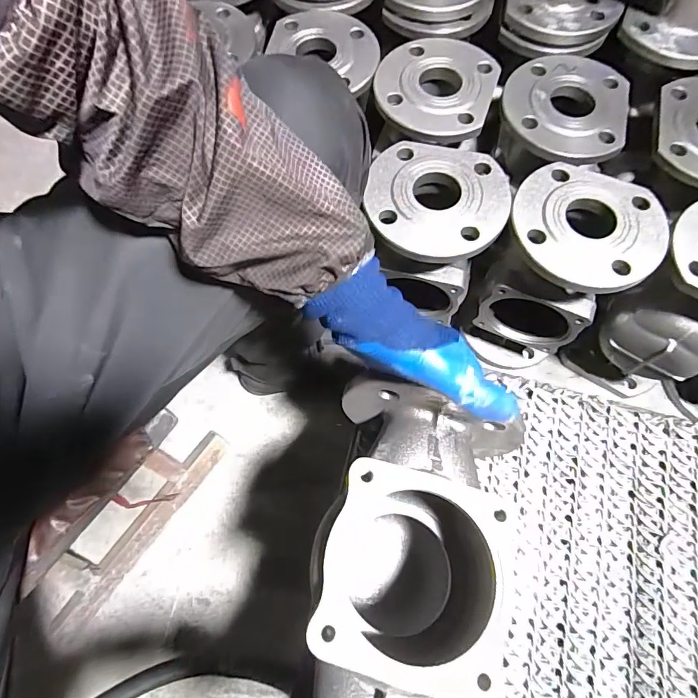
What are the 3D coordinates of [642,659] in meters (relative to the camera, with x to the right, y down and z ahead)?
(0.263, 0.278, 0.386)

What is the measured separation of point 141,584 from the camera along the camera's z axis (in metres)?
0.598

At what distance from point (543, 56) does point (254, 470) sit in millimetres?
673

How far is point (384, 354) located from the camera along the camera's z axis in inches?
11.24

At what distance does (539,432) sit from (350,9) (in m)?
0.596

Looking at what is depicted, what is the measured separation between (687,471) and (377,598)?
0.338m

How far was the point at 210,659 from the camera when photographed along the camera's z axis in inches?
22.28

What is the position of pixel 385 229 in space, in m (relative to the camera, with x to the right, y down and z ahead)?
(0.040, -0.128, 0.462)

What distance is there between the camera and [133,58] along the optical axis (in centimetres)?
18.6

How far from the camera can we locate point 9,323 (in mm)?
287

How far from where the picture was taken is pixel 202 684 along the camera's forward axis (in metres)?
0.559

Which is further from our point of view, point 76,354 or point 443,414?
point 443,414

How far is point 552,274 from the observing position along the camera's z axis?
1.428 feet

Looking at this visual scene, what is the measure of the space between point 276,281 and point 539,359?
52.9cm

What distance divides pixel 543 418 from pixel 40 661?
695 millimetres

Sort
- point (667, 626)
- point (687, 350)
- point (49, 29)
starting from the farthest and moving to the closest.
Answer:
point (687, 350), point (667, 626), point (49, 29)

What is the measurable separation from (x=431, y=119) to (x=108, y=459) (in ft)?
1.655

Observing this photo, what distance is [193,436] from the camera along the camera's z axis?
2.171ft

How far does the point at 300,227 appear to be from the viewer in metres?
0.256

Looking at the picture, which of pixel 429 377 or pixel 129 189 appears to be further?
pixel 429 377

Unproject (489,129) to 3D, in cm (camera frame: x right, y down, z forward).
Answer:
(21.5, -33.5, 66.0)

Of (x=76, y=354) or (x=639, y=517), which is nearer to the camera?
(x=76, y=354)

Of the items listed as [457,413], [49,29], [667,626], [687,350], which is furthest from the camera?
[687,350]
